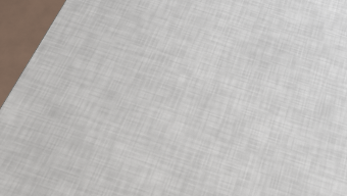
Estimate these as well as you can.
Question: what depth is point [138, 124] at
[millimetres] A rough figure will do.
Answer: 329 mm

Question: How far back from the lens is point [106, 72]? [millimetres] A rough figure will do.
Answer: 349 mm

Question: how far apart point [173, 3] and point [334, 43]
[millimetres] A rough figure will do.
Answer: 148 mm

